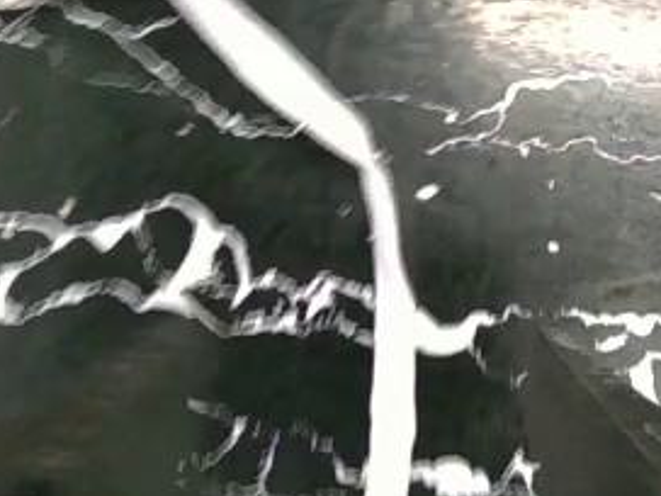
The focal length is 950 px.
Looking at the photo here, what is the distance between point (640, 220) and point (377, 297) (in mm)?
60

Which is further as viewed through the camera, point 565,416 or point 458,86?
point 458,86

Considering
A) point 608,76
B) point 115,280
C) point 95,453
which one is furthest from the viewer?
point 115,280

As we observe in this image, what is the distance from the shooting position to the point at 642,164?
201mm

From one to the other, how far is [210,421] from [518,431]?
0.231ft

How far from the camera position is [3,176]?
0.22 meters

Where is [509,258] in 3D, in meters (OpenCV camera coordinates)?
(0.039, 0.002, 0.208)

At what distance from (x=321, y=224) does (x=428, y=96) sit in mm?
37

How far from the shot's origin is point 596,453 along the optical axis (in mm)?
102

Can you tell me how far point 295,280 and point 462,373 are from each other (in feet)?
0.14

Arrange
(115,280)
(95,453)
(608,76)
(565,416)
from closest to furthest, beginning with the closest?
(95,453) → (565,416) → (608,76) → (115,280)

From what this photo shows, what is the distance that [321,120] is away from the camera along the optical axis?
8.32 inches

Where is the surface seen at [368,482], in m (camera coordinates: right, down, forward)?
(0.009, 0.053, 0.216)

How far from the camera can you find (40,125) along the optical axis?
0.22 metres

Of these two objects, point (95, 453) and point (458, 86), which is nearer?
point (95, 453)

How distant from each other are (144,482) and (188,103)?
0.12 m

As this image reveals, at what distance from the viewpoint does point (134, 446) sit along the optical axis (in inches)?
4.32

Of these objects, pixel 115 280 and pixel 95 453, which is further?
pixel 115 280

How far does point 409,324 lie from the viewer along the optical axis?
0.695ft

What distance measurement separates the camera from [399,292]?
0.21 meters

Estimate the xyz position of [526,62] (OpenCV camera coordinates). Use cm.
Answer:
(4.3, -4.0, 20.4)

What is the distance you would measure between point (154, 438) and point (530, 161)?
11.6 cm

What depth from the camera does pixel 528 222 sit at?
8.12 inches
